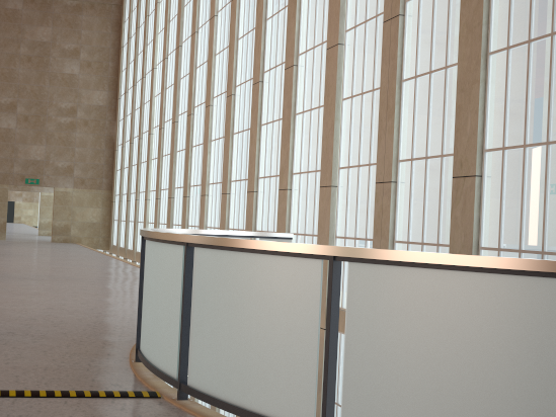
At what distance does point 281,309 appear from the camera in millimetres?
7946

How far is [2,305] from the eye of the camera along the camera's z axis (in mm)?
17895

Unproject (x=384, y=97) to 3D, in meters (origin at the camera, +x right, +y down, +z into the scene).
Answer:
(2.26, -2.38, 19.49)

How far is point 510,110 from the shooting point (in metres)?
15.1

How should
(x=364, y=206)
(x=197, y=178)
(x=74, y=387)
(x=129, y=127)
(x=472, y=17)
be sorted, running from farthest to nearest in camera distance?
(x=129, y=127) → (x=197, y=178) → (x=364, y=206) → (x=472, y=17) → (x=74, y=387)

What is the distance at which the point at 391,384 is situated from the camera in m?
7.07

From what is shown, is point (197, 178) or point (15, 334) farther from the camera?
point (197, 178)

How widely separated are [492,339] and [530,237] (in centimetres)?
820

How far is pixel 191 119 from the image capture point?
1489 inches

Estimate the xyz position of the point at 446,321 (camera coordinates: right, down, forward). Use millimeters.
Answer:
(1243, 840, 6814)

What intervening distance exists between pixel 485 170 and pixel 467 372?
9.52 metres

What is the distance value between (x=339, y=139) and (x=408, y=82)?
3728 millimetres

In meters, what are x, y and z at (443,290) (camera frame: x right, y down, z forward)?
(1.23, 0.62, 6.84)

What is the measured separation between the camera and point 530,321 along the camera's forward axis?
6488 mm

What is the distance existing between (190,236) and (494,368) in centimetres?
371

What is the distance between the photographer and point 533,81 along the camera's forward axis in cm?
1459

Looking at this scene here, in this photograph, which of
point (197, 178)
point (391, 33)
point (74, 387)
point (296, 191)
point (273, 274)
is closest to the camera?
point (273, 274)

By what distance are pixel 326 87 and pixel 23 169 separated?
4014 cm

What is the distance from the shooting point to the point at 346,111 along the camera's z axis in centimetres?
2185

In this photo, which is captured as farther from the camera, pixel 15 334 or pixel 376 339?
pixel 15 334

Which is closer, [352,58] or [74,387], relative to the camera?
[74,387]

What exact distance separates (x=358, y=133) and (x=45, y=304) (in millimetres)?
8152

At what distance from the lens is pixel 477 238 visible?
51.8ft
